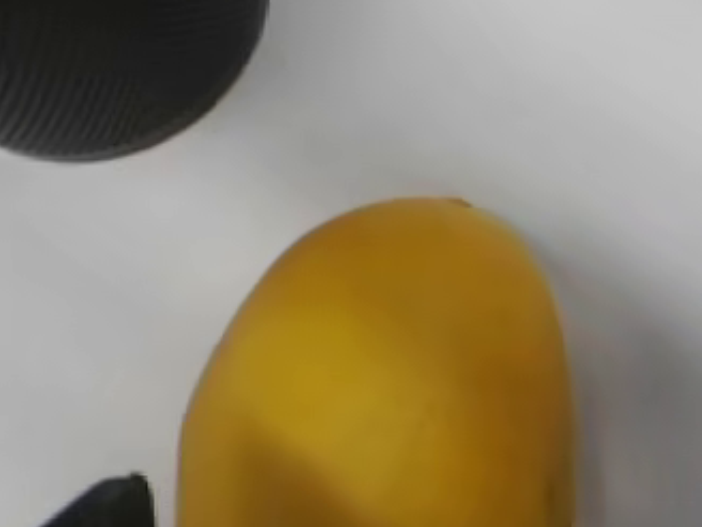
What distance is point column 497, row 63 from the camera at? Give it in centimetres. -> approximately 20.7 cm
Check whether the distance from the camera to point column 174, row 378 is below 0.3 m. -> yes
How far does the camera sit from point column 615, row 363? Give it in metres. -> approximately 0.196 m
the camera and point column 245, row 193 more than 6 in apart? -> yes
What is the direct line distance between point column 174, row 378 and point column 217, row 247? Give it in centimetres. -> approximately 2.6 cm
